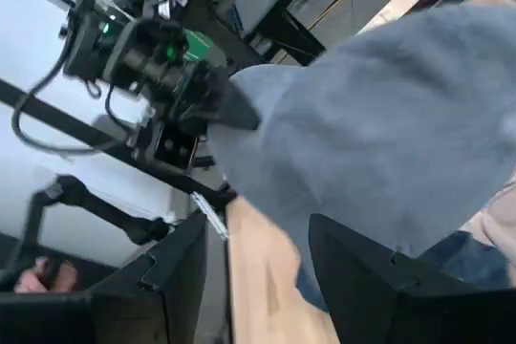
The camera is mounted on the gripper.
In the camera picture, the vertical way to aim at the hat near <400, 124> is up.
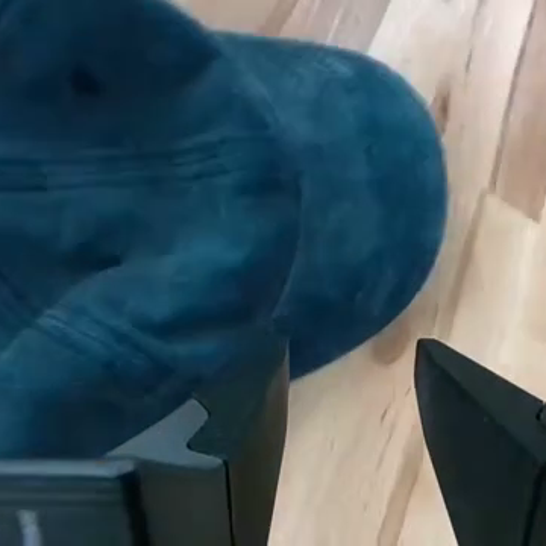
In the camera picture, the vertical way to aim at the cap near <132, 213> is up.
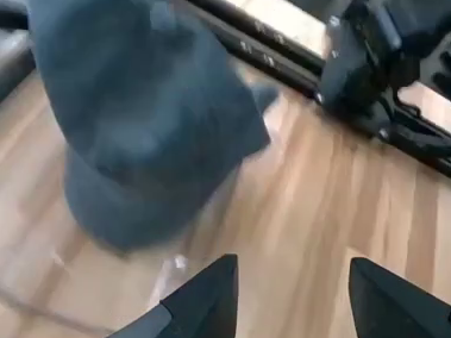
In the camera picture, the vertical way to aim at the grey caps near <146, 124> is up.
